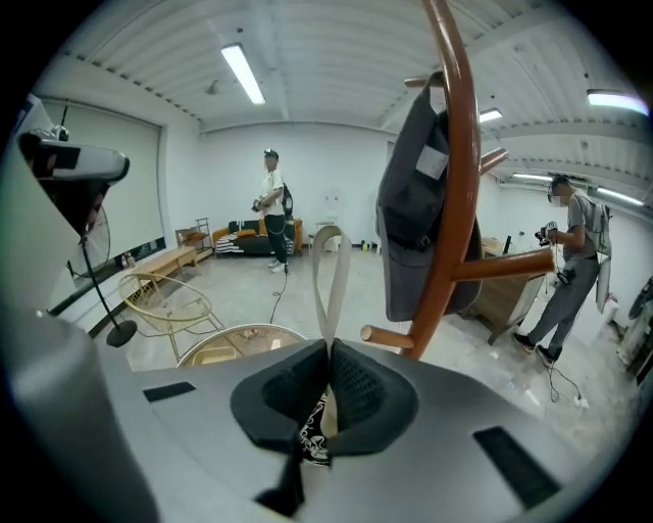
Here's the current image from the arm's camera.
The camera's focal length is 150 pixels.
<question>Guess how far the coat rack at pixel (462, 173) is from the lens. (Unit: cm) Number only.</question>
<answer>10.9</answer>
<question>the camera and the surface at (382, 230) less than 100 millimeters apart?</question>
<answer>no</answer>
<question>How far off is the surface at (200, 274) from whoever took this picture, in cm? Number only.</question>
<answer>243.9</answer>
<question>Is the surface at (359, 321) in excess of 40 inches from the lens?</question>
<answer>yes</answer>
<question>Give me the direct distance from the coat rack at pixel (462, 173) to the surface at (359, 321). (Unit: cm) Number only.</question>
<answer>166.7</answer>
